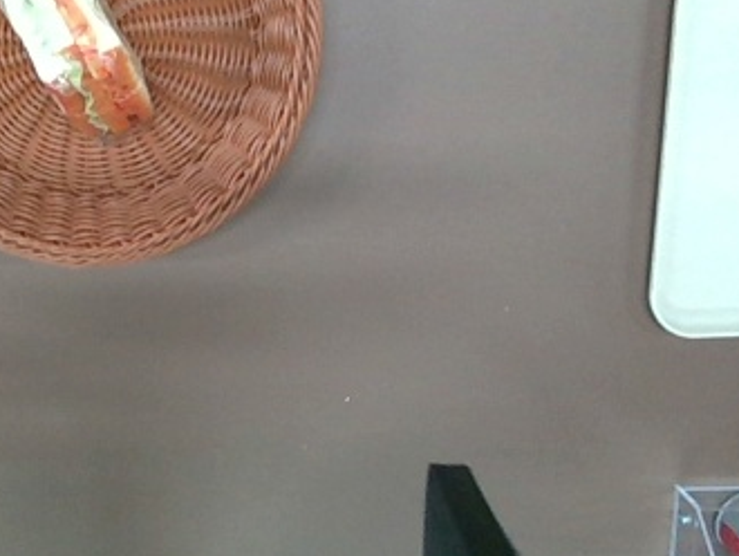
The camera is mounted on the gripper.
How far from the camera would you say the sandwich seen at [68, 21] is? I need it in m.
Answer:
0.442 metres
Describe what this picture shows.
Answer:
A brown woven basket holding a sandwich sits on a grey-brown surface, with a pale tray-like object at the right, part of a clear container in the lower right corner and a dark gripper finger at the bottom.
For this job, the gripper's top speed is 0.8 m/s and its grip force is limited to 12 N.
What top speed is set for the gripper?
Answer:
0.8 m/s
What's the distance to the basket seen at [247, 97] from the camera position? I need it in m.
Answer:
0.554 metres
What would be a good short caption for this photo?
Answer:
Sandwich in a wicker basket
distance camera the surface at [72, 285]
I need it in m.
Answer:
0.602 metres
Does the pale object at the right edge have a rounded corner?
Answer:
Yes, its visible corner is rounded.
